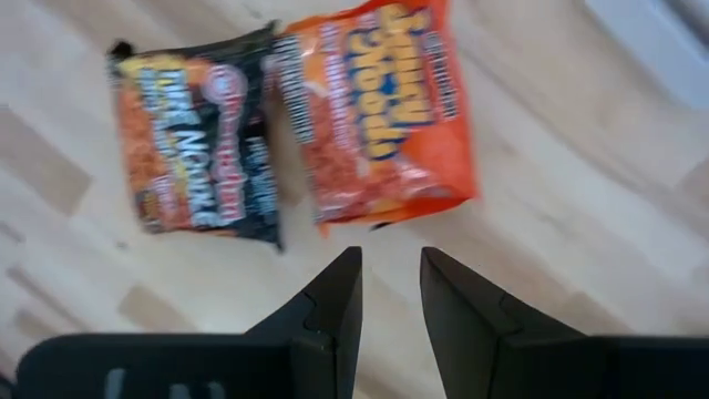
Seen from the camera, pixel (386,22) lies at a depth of 20.2 centimetres.
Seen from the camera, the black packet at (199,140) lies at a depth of 22.6 centimetres.
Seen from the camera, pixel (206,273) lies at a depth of 28.9 centimetres.
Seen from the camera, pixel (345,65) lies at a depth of 20.5 centimetres.
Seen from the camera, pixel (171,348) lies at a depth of 3.4 centimetres.
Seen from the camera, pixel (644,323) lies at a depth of 24.8 centimetres.
